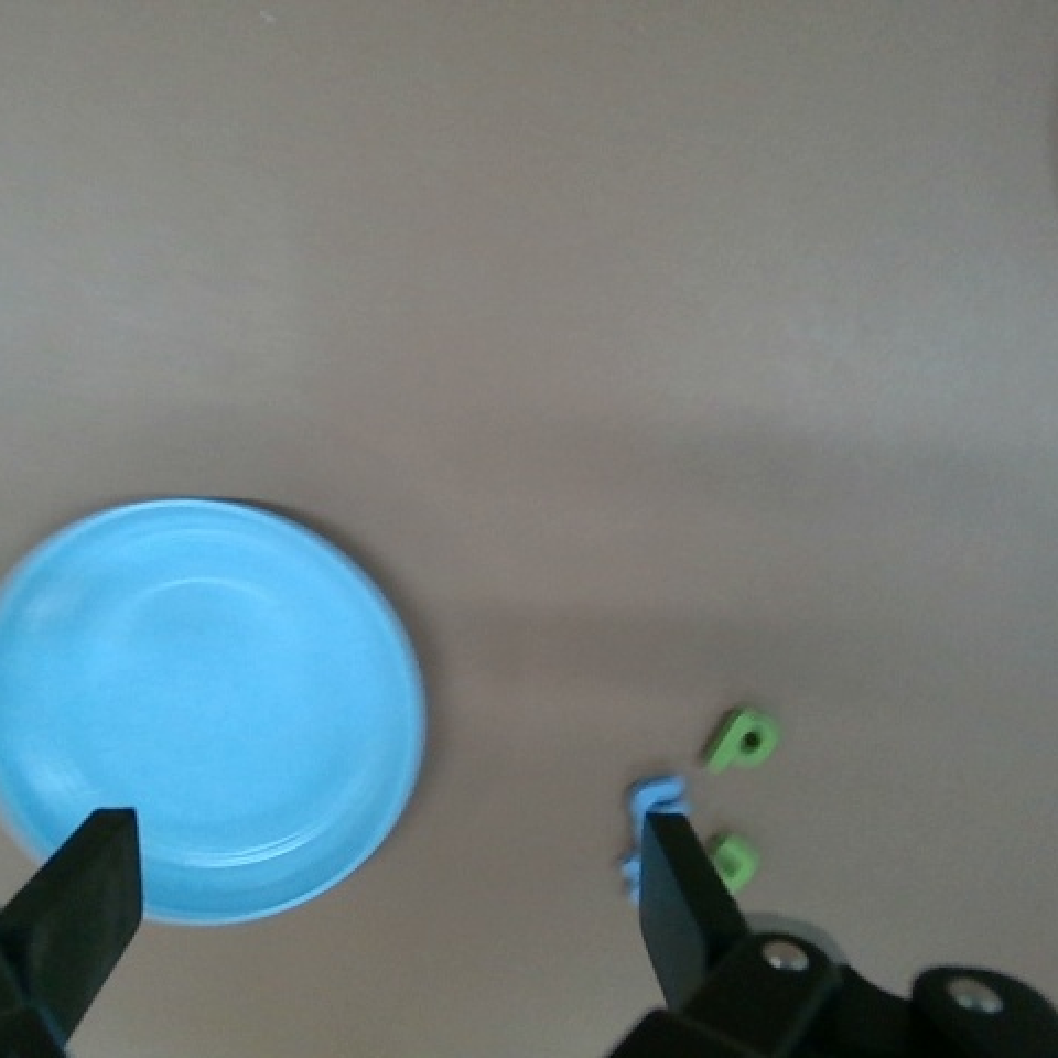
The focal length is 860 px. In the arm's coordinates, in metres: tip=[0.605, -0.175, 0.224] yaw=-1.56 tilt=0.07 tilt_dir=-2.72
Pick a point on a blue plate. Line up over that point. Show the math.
Blue plate: at (188, 662)
Going straight down, the gripper lands at: (407, 598)
Gap right in the picture ~ -0.101 m
Gap up in the picture ~ -0.026 m
Picture right, in the arm's axes = (cos(yaw), sin(yaw)) = (cos(-1.56), sin(-1.56)) = (0.011, -1.000)
Picture up, in the arm's axes = (-sin(yaw), cos(yaw)) = (1.000, 0.011)
Move = gap right * picture right + gap up * picture up = -0.101 * (0.011, -1.000) + (-0.026) * (1.000, 0.011) = (-0.027, 0.101) m
New position = tip + move = (0.605, -0.175) + (-0.027, 0.101) = (0.578, -0.074) m
Length of the move = sqrt((-0.027)**2 + 0.101**2) = 0.105 m
Lined up already (within 0.02 m)? 0.105 >= 0.02, so no
